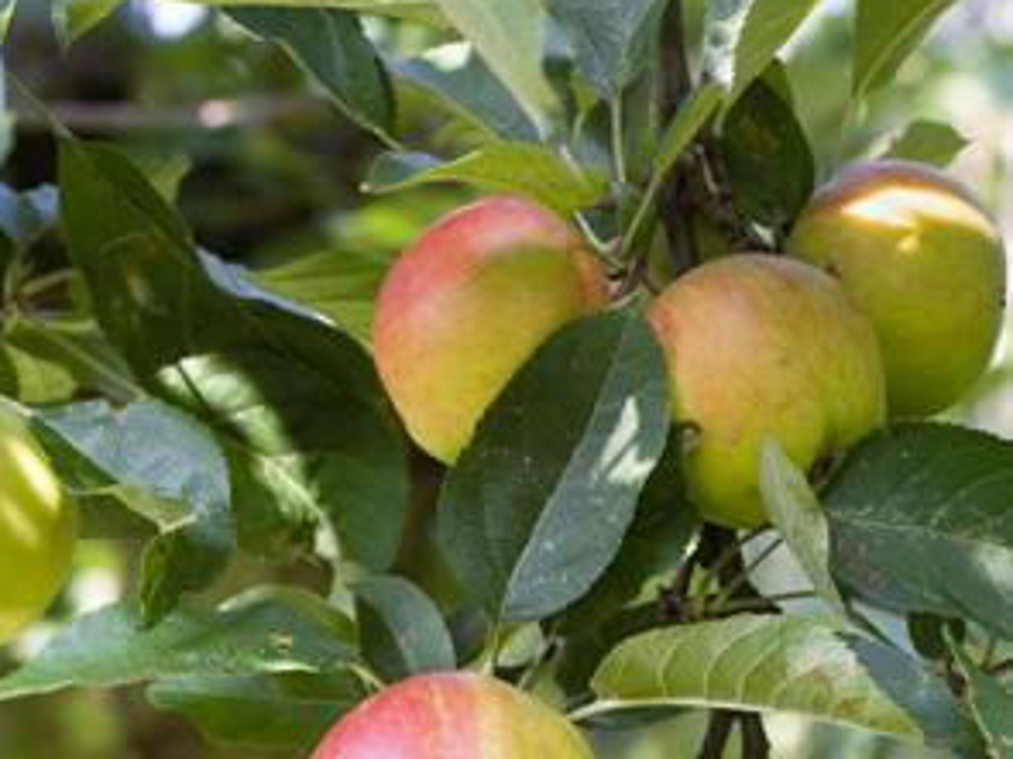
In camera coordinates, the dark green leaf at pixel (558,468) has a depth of 84.6 cm.
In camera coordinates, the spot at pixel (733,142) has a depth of 89.1 cm.
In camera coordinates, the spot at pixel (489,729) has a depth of 80.9 cm.
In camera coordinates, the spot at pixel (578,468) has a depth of 84.2 cm.
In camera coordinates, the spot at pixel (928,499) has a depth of 84.5 cm.
